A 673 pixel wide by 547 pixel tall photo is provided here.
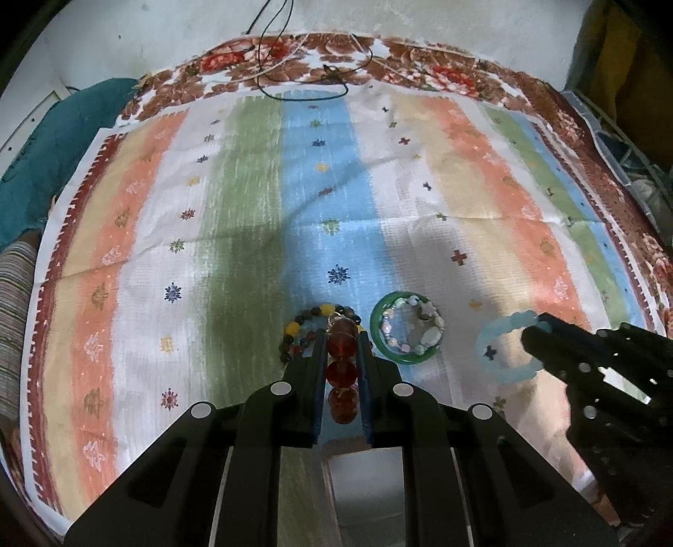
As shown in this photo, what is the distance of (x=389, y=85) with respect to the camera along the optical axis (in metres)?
0.493

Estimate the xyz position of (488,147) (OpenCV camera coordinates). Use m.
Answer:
(0.300, -0.264, 0.416)

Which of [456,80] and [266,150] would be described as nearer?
[266,150]

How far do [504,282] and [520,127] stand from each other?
0.557 metres

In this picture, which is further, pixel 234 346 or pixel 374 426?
pixel 234 346

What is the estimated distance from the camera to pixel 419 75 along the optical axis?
527 millimetres

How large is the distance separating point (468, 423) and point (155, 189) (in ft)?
1.468

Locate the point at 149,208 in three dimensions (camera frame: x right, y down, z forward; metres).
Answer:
(-0.281, -0.102, 0.294)

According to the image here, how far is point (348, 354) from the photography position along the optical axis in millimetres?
115

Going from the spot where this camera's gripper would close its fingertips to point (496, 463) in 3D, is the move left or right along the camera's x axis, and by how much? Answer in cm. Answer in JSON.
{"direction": "right", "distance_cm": 4.0}

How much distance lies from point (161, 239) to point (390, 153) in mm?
349

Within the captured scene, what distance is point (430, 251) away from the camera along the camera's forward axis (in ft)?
0.933

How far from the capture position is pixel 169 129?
1.257ft

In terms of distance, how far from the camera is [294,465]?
0.583 feet

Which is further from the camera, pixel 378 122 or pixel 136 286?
pixel 378 122

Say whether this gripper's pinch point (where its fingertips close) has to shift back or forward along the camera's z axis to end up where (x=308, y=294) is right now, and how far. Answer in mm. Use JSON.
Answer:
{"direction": "forward", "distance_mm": 127}

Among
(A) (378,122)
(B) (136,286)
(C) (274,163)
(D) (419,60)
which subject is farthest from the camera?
(D) (419,60)

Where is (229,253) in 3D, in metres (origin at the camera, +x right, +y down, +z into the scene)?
(-0.124, -0.028, 0.270)

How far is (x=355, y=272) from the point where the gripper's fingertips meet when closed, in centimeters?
14.7

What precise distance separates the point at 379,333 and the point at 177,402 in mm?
210

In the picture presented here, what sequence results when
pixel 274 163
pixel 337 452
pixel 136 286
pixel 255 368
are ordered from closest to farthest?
pixel 337 452 → pixel 255 368 → pixel 136 286 → pixel 274 163

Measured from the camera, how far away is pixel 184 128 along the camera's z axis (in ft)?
1.254

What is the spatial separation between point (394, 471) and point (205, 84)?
82.9 cm

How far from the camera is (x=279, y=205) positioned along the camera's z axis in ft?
1.001

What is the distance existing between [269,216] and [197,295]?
0.412 ft

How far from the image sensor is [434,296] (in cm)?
26.2

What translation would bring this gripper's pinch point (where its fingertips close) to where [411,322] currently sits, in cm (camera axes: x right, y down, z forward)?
(7.1, 1.0, 11.9)
